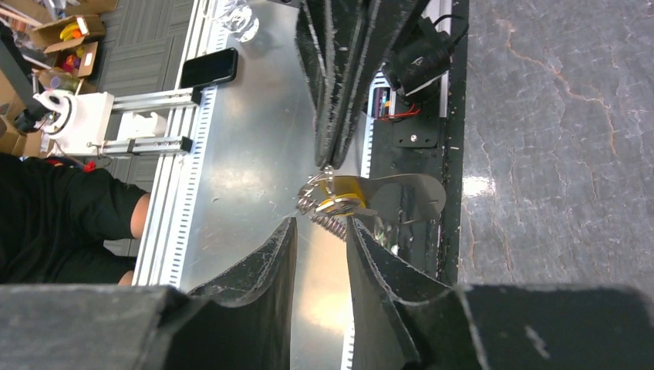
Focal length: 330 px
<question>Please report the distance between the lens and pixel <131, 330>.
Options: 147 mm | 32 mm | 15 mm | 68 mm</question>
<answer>32 mm</answer>
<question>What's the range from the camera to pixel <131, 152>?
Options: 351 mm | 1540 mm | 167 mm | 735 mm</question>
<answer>735 mm</answer>
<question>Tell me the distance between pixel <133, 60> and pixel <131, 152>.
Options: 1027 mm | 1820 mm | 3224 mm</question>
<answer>1820 mm</answer>
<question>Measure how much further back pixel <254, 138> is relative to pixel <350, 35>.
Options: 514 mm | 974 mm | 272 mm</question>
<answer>514 mm</answer>
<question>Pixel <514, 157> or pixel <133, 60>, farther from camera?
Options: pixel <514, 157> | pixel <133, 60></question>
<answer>pixel <133, 60></answer>
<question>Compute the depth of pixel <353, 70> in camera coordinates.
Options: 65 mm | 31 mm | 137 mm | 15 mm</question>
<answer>137 mm</answer>
